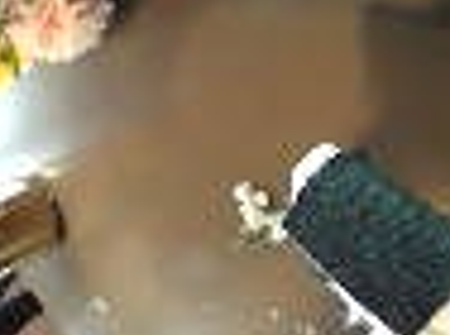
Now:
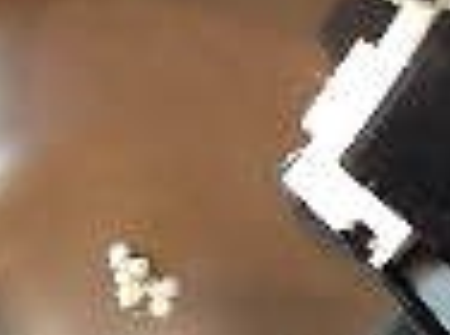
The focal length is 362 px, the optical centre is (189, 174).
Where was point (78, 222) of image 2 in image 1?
[195, 179]
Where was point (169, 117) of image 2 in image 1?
[300, 76]
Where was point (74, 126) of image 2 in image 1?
[210, 85]
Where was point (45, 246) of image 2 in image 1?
[157, 196]
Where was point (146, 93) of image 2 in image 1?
[281, 57]
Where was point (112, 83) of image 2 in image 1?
[252, 50]
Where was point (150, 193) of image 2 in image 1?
[274, 139]
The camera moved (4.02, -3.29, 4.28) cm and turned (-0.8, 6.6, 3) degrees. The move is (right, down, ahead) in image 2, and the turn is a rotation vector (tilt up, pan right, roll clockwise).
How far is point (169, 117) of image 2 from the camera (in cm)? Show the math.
In image 1: (300, 76)
Lens distortion: small
With the camera's turn undone = (300, 76) rotated by (0.8, -6.6, -3) degrees = (251, 69)
Shift in x = 251 - 169 = 82 px
Pixels from centre = 251 - 189 = 62 px
Depth = (focal length × move right - pixels from centre × move ahead) / shift = (362 × 4.02 - 62 × 4.28) / 82 = (1455.24 - 265.36) / 82 = 1189.88 / 82 = 14.5 cm
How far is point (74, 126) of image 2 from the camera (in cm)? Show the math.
In image 1: (210, 85)
Lens distortion: small
With the camera's turn undone = (210, 85) rotated by (0.8, -6.6, -3) degrees = (163, 80)
Shift in x = 163 - 74 = 89 px
Pixels from centre = 163 - 189 = -26 px
Depth = (focal length × move right - pixels from centre × move ahead) / shift = (362 × 4.02 - (-26) × 4.28) / 89 = (1455.24 - (-111.28)) / 89 = 1566.52 / 89 = 17.6 cm
